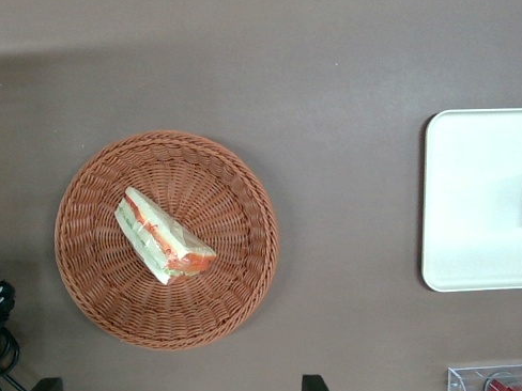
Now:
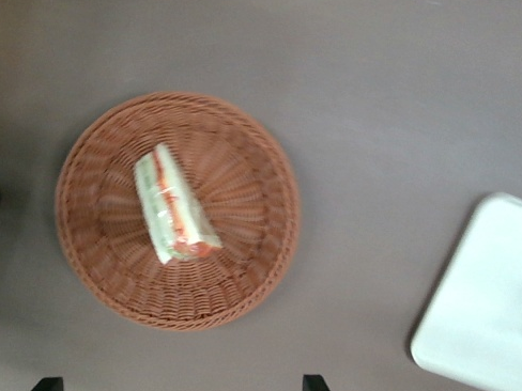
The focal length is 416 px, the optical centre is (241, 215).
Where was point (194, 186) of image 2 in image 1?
[172, 211]
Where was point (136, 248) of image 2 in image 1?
[145, 285]
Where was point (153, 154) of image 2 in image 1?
[126, 198]
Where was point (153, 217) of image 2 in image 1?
[143, 249]
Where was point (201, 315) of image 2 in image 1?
[222, 321]
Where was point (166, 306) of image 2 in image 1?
[190, 325]
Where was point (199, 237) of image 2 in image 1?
[187, 250]
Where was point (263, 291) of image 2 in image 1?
[266, 278]
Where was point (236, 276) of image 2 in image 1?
[240, 275]
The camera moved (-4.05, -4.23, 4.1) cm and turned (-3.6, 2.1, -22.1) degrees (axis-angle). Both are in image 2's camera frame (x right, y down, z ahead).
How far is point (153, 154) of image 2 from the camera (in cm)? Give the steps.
Match in image 1: (126, 198)
Lens distortion: small
With the camera's turn undone = (126, 198) rotated by (3.6, -2.1, 22.1) degrees = (129, 126)
Parallax in y = 126 - 154 = -28 px
Pixels from centre = 126 - 215 = -89 px
Depth = (focal length * move down - pixels from centre * move ahead) / parallax = (416 * (-4.23) - (-89) * 4.1) / (-28) = (-1759.68 - (-364.9)) / (-28) = -1394.78 / (-28) = 49.8 cm
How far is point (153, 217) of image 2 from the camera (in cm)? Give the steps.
Match in image 1: (143, 249)
Lens distortion: small
With the camera's turn undone = (143, 249) rotated by (3.6, -2.1, 22.1) degrees = (126, 181)
Parallax in y = 181 - 217 = -36 px
Pixels from centre = 181 - 215 = -34 px
Depth = (focal length * move down - pixels from centre * move ahead) / parallax = (416 * (-4.23) - (-34) * 4.1) / (-36) = (-1759.68 - (-139.4)) / (-36) = -1620.28 / (-36) = 45.0 cm
